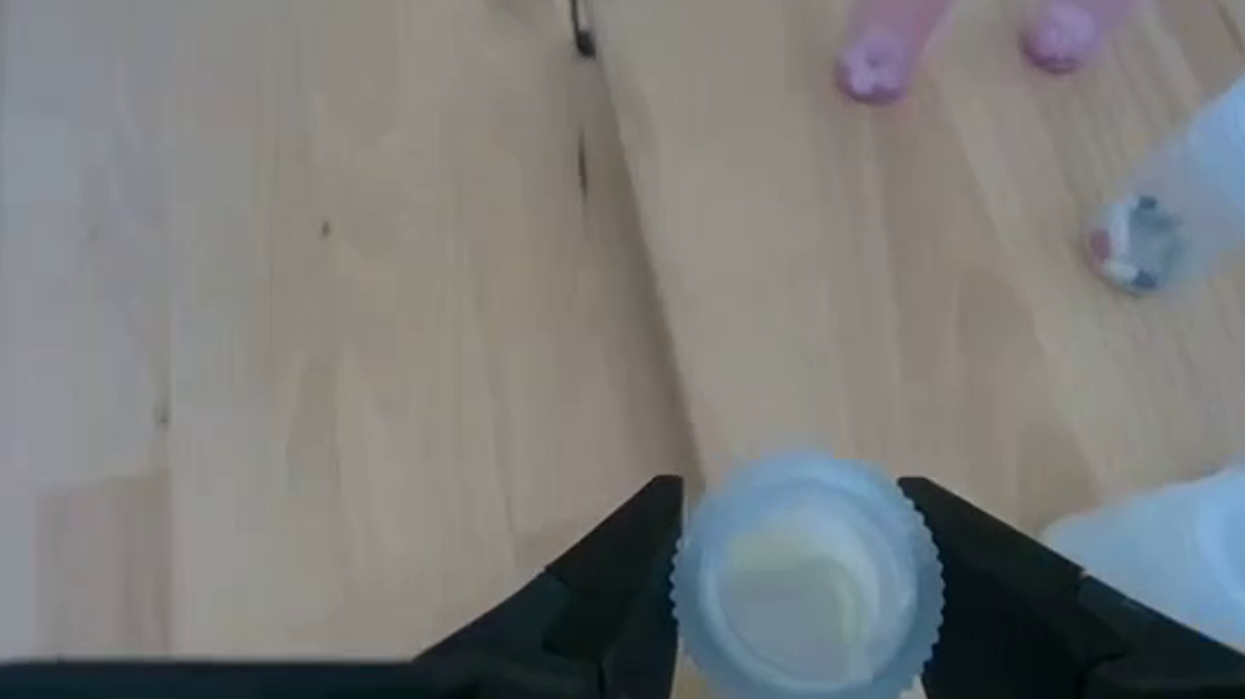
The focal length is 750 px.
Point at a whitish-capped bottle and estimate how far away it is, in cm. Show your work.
Position in the image: (798, 588)
Endpoints: (672, 592), (942, 592)
Span in the image = 942 - 672 = 270 px
True span ≈ 3.1 cm
Depth = focal length · true span / span in the image = 750 · 3.1 / 270 = 8.6 cm
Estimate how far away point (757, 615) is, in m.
0.08
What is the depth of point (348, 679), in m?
0.04
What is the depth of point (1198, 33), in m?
0.32
